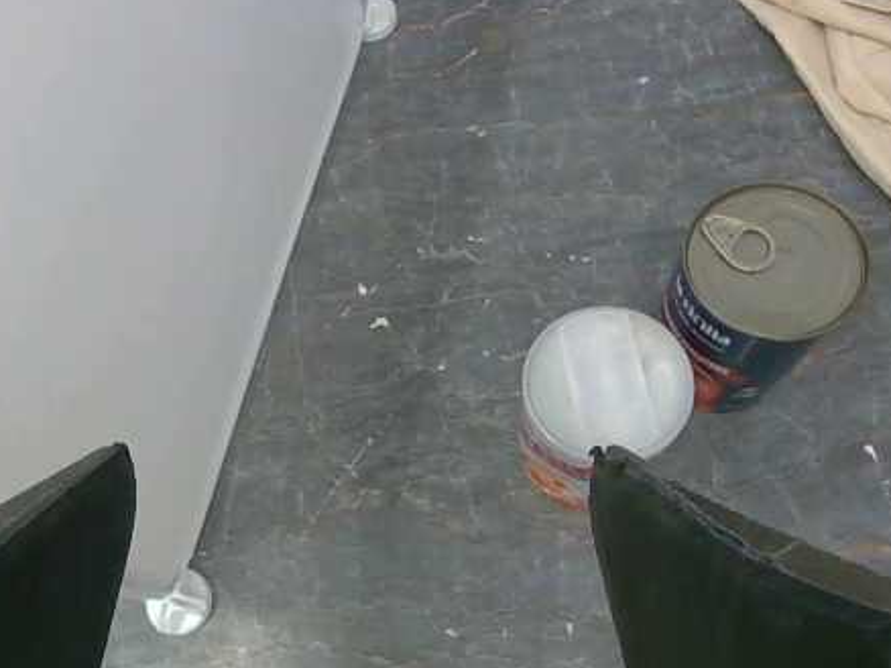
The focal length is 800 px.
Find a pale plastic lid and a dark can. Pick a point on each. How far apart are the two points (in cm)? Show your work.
Pale plastic lid: at (605, 375), depth ≈ 31.5 cm
Dark can: at (771, 267), depth ≈ 33.6 cm
Offset across the image ≈ 9.0 cm
Depth offset = 33.6 - 31.5 = 2.1 cm
Distance = √(offset across the image² + depth offset²) = √(9.0² + 2.1²) = 9.2 cm
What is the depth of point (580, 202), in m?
0.476
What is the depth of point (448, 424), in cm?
44.4
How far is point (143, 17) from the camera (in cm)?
29.4
